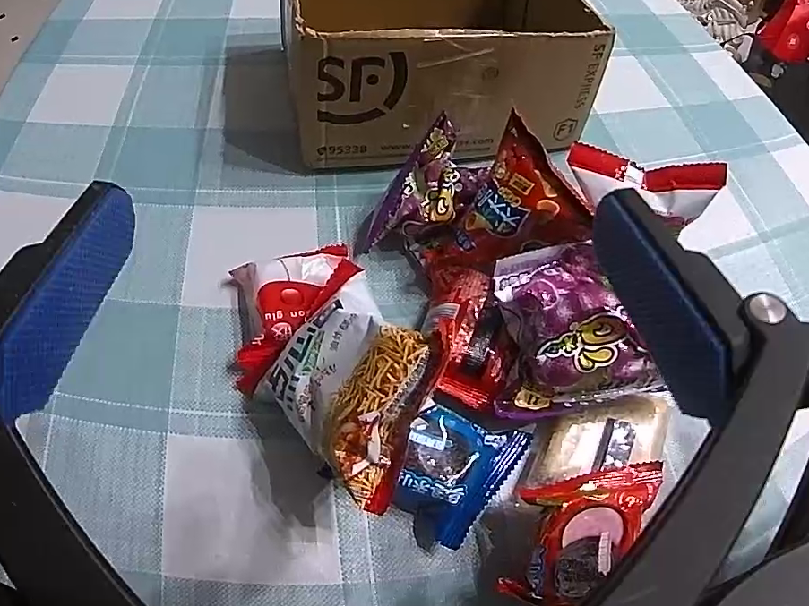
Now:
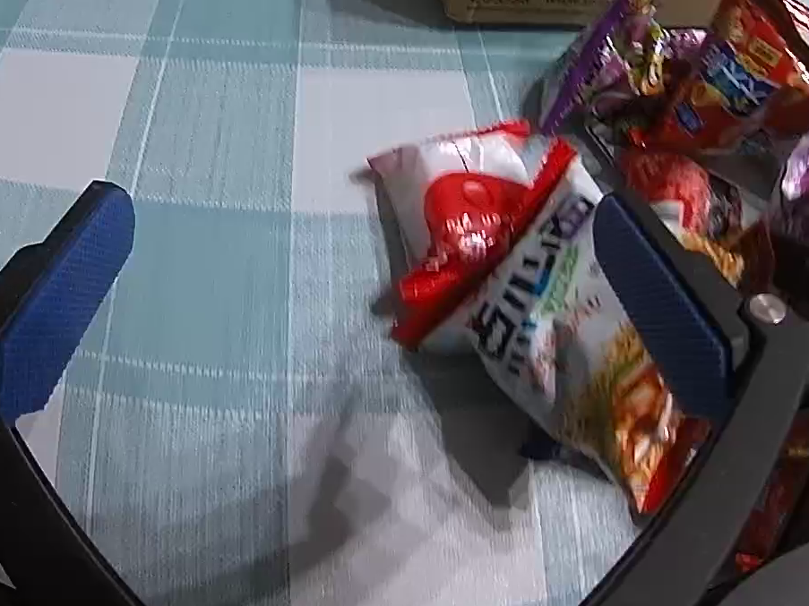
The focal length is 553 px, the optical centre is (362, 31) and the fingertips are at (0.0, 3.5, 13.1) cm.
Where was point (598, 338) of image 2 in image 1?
[329, 390]
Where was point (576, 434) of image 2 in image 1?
[320, 450]
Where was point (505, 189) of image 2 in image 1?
[313, 293]
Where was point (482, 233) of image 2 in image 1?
[289, 321]
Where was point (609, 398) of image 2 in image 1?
[332, 428]
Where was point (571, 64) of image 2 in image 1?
[384, 200]
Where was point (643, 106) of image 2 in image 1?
[443, 228]
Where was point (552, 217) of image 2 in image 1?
[319, 313]
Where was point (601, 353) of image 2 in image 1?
[329, 398]
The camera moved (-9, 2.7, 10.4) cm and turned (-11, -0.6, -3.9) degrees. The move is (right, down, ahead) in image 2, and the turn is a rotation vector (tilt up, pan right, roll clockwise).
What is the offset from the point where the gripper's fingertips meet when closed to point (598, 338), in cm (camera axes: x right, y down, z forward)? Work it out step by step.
In image 1: (329, 390)
Lens distortion: too large to triangulate
Depth ≈ 13.2 cm
Right of the camera ≈ 6.9 cm
Down from the camera ≈ 9.0 cm
Offset = (right, down, depth) - fingertips = (6.9, 9.0, 13.2) - (0.0, 3.5, 13.1) = (6.9, 5.5, 0.1) cm
Between the fingers? no
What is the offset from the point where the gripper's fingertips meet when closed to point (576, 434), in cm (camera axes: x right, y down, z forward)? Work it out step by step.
In image 1: (320, 450)
Lens distortion: too large to triangulate
Depth ≈ 12.2 cm
Right of the camera ≈ 6.4 cm
Down from the camera ≈ 12.0 cm
Offset = (right, down, depth) - fingertips = (6.4, 12.0, 12.2) - (0.0, 3.5, 13.1) = (6.4, 8.5, -0.9) cm
Between the fingers? no
